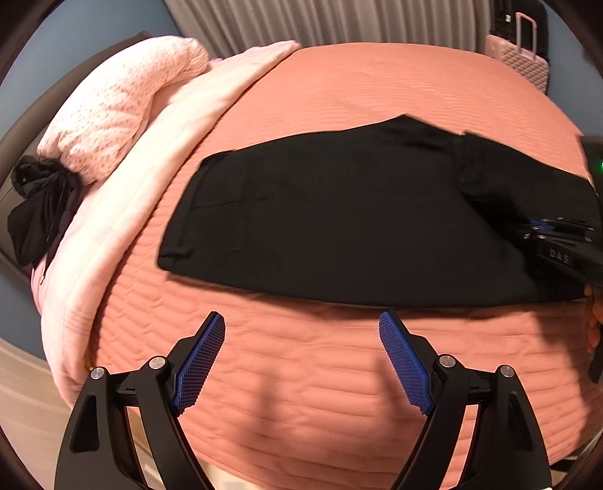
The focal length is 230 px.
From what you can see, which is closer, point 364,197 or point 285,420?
point 285,420

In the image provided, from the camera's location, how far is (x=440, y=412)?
5.0cm

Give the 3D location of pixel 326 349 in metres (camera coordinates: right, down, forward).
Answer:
(0.017, 0.071, 0.170)

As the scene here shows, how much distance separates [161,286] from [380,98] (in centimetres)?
45.4

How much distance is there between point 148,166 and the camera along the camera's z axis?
0.356 meters

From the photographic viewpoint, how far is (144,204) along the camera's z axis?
31.0 centimetres

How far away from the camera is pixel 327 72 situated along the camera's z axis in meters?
0.467

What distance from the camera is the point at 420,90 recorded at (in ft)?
1.111

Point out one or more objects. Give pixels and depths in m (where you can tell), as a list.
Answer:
- pale pink blanket [150, 158]: 0.371 m
- salmon quilted bed [377, 87]: 0.368 m
- grey curtain [339, 19]
- pink suitcase [524, 63]
- black garment [38, 215]
- speckled pillow [112, 105]

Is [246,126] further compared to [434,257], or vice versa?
[246,126]

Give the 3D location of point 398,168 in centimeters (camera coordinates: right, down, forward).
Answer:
(9.7, -9.2, 21.8)

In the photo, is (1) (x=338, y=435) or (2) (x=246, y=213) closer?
(1) (x=338, y=435)

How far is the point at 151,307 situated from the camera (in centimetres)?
22.4

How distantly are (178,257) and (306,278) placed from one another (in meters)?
0.149

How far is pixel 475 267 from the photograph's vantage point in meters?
0.159

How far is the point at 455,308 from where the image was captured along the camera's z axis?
0.160 meters

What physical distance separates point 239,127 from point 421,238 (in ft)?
1.260

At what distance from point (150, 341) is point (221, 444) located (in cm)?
13.4
